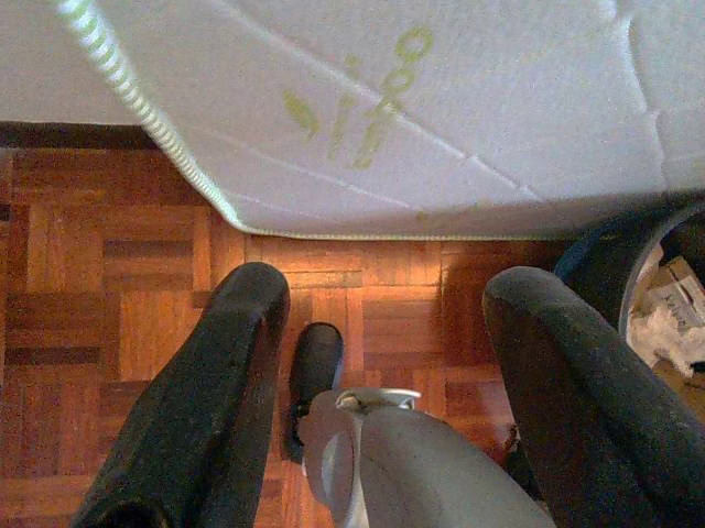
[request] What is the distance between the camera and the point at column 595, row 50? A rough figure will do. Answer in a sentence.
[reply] The point at column 595, row 50 has a depth from the camera of 7 inches.
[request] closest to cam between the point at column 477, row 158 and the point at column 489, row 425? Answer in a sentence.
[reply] From the camera's viewpoint, the closer of the point at column 477, row 158 and the point at column 489, row 425 is the point at column 477, row 158.
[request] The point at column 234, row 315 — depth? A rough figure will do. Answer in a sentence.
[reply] The camera is separated from the point at column 234, row 315 by 3 inches.
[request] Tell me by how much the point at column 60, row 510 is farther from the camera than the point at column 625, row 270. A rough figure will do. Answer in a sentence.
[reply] The point at column 60, row 510 sits deeper in the scene than the point at column 625, row 270, by 6 inches.
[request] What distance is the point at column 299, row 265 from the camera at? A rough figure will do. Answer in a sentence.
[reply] Seen from the camera, the point at column 299, row 265 lies at a depth of 26 inches.
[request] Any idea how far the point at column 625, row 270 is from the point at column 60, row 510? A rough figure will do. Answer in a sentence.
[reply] Between the point at column 625, row 270 and the point at column 60, row 510, the distance is 30 inches.
